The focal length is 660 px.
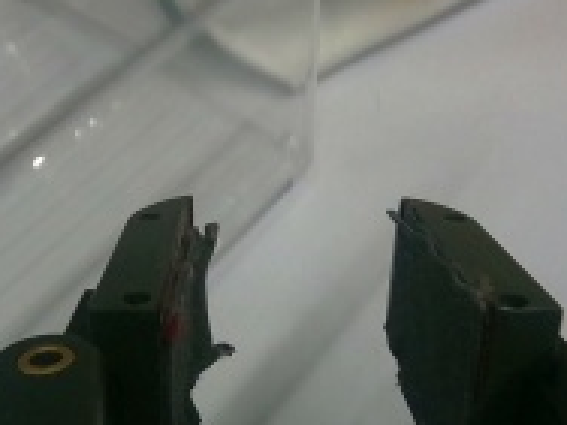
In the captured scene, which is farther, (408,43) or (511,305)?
(408,43)

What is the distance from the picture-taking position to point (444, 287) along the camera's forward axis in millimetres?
85

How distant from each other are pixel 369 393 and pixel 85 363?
3.88 inches

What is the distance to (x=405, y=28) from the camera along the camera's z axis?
21.9cm

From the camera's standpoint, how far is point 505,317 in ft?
0.24

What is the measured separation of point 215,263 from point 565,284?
0.295ft

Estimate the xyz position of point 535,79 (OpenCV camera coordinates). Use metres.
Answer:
(0.079, -0.042, 0.214)

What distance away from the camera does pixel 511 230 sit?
0.18 m

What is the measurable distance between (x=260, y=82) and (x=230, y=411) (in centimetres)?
10.9

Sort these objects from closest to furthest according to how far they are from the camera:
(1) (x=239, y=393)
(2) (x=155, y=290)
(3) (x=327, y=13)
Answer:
1. (2) (x=155, y=290)
2. (1) (x=239, y=393)
3. (3) (x=327, y=13)

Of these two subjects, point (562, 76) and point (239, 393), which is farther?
point (562, 76)

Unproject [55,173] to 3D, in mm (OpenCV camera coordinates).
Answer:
(-70, -12, 196)

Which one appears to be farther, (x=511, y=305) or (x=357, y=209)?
(x=357, y=209)

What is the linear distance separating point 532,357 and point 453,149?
0.13 meters

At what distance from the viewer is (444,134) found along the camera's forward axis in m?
0.20

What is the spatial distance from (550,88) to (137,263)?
0.557ft

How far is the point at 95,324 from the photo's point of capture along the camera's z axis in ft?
0.24

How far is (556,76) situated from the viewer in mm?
214

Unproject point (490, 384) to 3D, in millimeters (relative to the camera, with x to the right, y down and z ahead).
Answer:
(24, 20, 77)

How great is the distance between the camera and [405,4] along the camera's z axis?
0.21 meters

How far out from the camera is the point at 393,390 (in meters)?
0.15

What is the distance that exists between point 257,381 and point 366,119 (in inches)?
3.56

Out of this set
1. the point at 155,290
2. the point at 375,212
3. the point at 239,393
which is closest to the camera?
the point at 155,290
